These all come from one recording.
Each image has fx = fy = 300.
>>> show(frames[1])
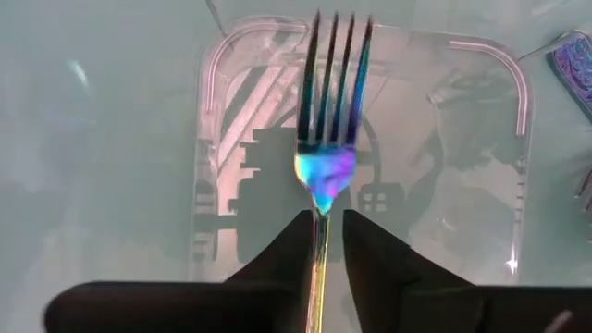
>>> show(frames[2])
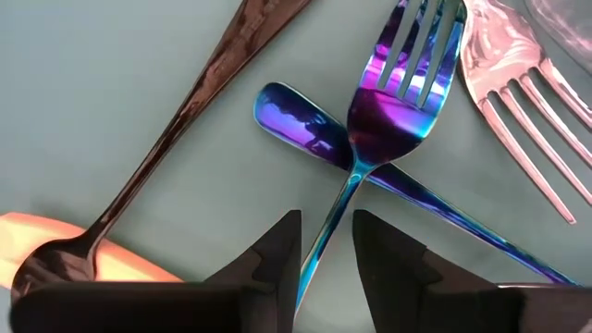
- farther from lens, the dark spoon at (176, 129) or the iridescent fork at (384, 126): The dark spoon
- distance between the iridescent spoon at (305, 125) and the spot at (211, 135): 35 mm
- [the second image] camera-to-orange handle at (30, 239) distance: 115 mm
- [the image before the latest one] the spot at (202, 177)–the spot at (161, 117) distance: 31 mm
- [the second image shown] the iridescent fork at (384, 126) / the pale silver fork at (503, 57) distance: 42 mm
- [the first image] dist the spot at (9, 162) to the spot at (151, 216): 63 mm
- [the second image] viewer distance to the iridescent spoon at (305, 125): 96 mm
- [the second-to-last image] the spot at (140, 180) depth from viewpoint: 130 mm
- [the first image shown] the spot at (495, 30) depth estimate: 138 mm
